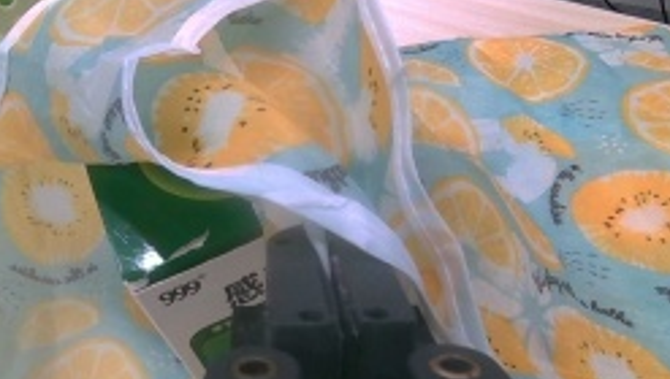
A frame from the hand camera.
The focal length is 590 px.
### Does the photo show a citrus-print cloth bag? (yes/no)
yes

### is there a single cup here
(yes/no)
no

